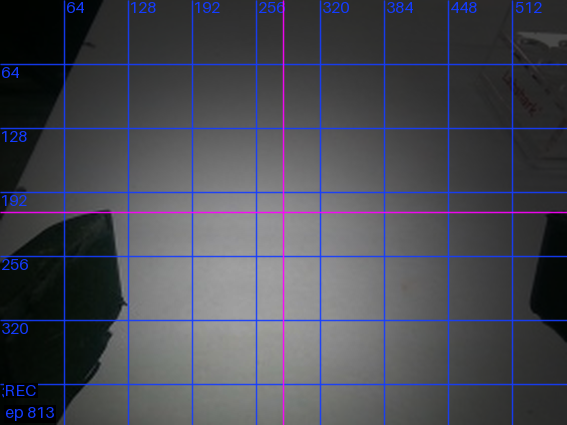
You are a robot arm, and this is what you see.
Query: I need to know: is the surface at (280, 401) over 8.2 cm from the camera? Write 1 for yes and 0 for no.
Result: 1
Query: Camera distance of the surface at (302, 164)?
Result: 20.9 cm
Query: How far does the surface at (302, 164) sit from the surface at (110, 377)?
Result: 12.2 cm
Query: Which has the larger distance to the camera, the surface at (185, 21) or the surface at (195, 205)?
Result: the surface at (185, 21)
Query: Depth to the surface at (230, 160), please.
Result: 20.5 cm
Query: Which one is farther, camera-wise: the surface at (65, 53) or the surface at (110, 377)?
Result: the surface at (65, 53)
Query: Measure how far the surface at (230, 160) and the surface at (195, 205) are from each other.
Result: 3.2 cm
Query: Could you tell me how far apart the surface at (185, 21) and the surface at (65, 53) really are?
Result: 109.7 cm
